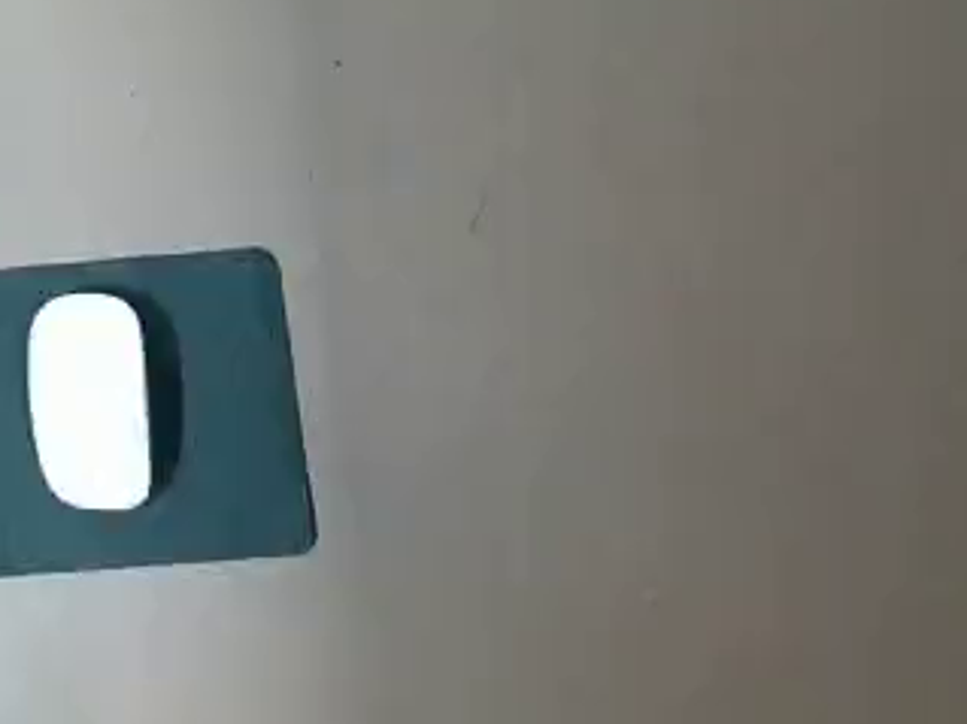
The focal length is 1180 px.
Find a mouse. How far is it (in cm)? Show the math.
Position in the image: (92, 395)
Endpoints: (89, 295), (89, 507)
Size in pixels = 507 - 295 = 212 px
Physical size: about 11.0 cm
Depth = focal length * physical size / size in pixels = 1180 * 11.0 / 212 = 61.2 cm
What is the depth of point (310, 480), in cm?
62.7
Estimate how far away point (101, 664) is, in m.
0.654
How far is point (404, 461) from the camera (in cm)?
62.4
